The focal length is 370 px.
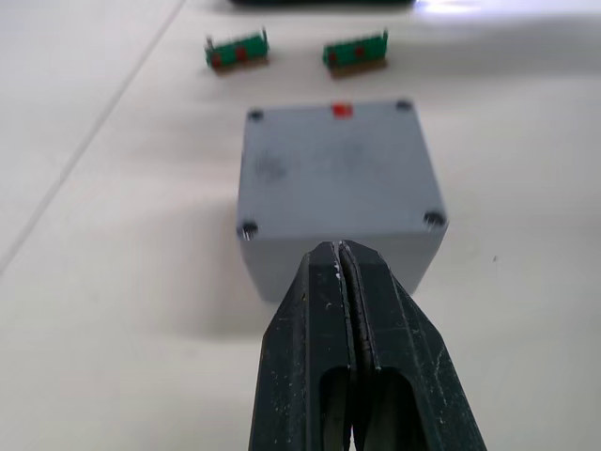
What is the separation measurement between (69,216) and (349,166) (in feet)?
0.563

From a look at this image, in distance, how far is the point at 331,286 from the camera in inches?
2.77

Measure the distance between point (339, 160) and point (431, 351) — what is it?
0.092 m

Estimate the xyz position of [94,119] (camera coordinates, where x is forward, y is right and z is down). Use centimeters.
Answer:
(26.1, -14.8, -7.5)

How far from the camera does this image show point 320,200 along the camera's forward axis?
131 mm

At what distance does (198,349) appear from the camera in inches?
6.05

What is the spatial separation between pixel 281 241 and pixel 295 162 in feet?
0.114

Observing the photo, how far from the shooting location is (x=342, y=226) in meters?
0.121

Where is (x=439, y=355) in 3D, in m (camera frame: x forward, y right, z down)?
(0.061, 0.023, 0.022)

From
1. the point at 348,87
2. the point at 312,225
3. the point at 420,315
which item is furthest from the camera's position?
the point at 348,87

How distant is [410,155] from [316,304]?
9.3 centimetres

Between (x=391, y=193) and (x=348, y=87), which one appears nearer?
(x=391, y=193)

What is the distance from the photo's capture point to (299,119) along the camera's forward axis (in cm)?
15.6

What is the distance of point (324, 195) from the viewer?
133 mm

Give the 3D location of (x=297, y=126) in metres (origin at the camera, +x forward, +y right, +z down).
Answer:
(0.155, -0.002, -0.041)

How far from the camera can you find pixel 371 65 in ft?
0.885

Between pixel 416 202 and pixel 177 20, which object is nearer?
pixel 416 202

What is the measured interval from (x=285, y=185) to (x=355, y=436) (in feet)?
0.289

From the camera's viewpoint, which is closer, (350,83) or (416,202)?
(416,202)

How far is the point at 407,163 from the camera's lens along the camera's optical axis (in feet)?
0.452

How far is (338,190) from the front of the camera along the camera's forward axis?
0.134 metres

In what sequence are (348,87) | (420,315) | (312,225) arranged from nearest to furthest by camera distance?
(420,315)
(312,225)
(348,87)
